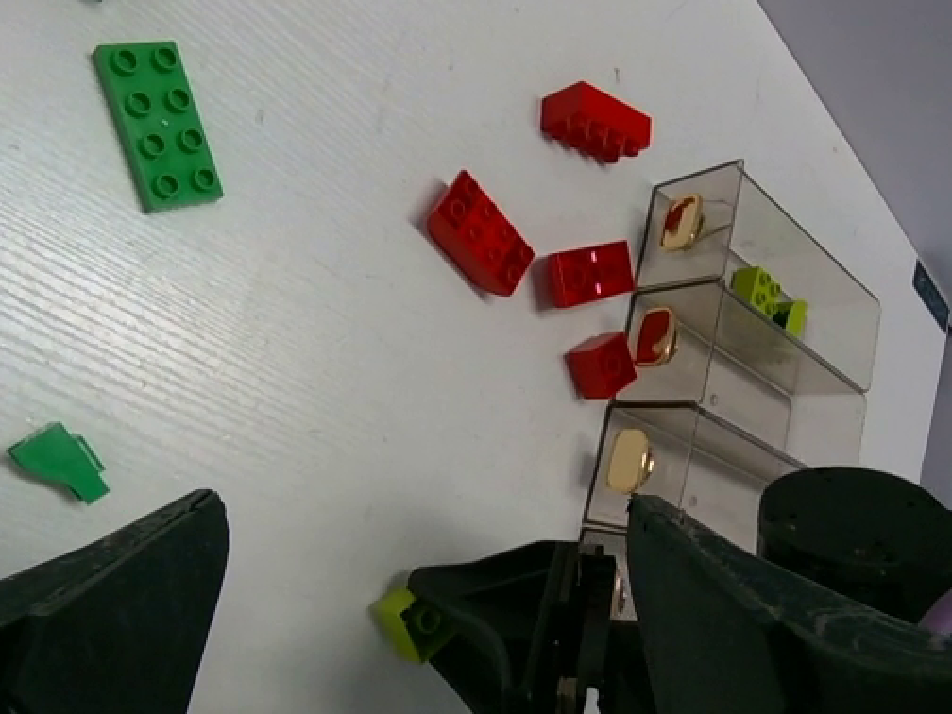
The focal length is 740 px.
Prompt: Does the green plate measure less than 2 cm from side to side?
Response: no

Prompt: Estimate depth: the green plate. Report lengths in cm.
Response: 29.4

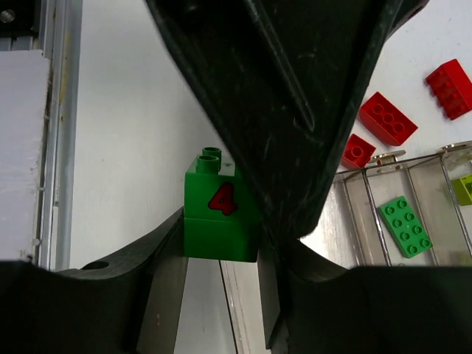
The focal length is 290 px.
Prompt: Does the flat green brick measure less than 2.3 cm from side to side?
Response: no

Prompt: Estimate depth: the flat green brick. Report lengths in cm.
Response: 32.1

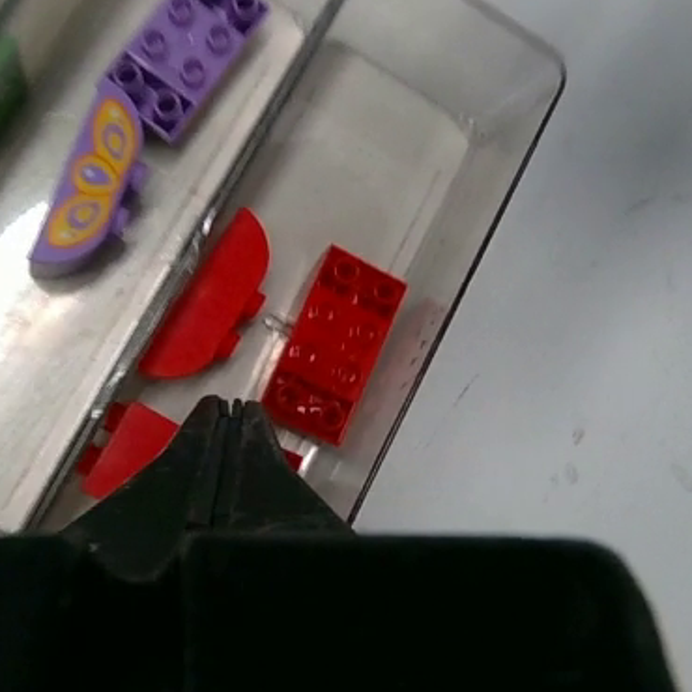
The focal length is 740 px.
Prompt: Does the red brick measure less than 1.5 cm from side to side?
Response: no

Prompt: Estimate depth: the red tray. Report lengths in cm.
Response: 23.5

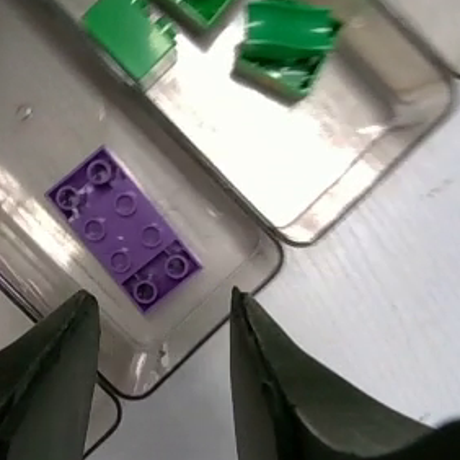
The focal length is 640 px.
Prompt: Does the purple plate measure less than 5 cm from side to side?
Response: yes

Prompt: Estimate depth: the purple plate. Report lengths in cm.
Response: 25.5

